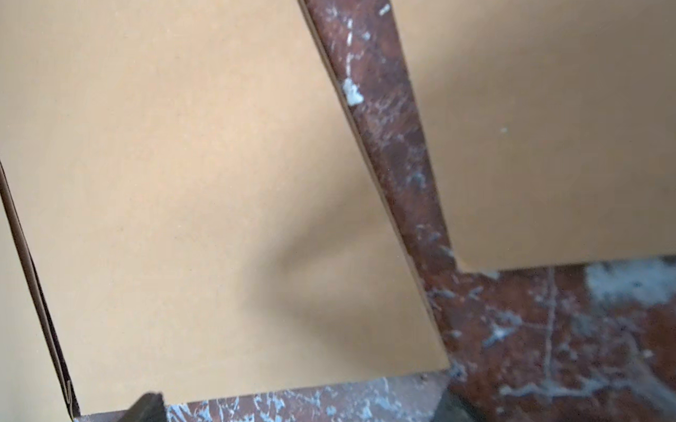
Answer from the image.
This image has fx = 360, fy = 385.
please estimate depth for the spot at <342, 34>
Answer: 99 millimetres from the camera.
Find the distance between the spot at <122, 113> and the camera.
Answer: Depth: 148 millimetres.
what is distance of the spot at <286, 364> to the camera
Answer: Roughly 125 millimetres.
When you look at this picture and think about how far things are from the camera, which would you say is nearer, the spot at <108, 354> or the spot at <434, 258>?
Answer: The spot at <434, 258> is nearer.
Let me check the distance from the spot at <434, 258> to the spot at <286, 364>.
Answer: I get 65 millimetres.
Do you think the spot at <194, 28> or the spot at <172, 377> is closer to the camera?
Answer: It's the spot at <194, 28>.
